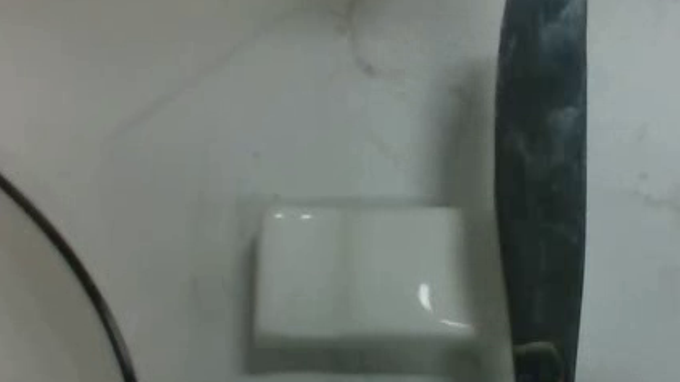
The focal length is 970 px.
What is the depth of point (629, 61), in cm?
23.0
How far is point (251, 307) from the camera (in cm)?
21.9
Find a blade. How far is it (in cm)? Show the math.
Pixel: (536, 227)
Edge pixels: (495, 200), (583, 201)
Size in the image = sqrt((583 - 495)**2 + (201 - 200)**2) = 88 px
Actual size ~ 1.6 cm
Depth = focal length * actual size / size in the image = 970 * 1.6 / 88 = 17.6 cm
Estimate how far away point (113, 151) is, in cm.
22.5
